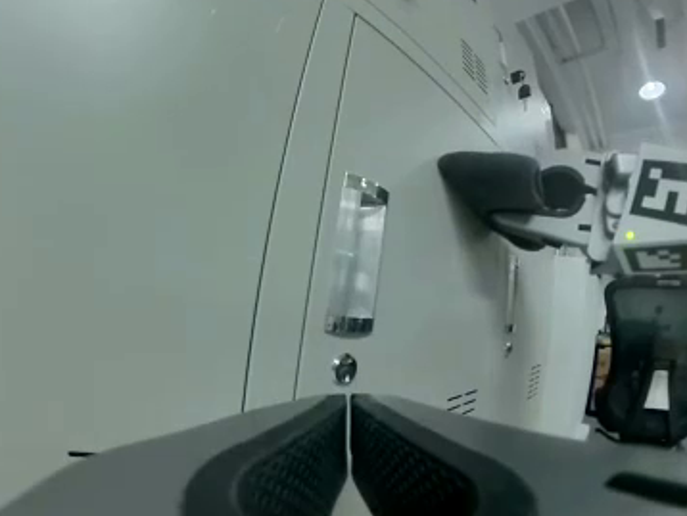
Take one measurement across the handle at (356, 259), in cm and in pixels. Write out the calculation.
Physical span: about 10.8 cm
Endpoints: (348, 336), (366, 179)
Apparent span = sqrt((366 - 348)^2 + (336 - 179)^2) = 158 px
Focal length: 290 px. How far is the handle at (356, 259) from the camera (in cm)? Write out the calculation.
Depth = focal length * physical span / apparent span = 290 * 10.8 / 158 = 19.8 cm
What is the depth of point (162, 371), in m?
0.116
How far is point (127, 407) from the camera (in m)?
0.104
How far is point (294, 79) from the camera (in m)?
0.167
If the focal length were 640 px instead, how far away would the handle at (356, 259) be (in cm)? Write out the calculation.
Depth = focal length * physical span / apparent span = 640 * 10.8 / 158 = 43.7 cm
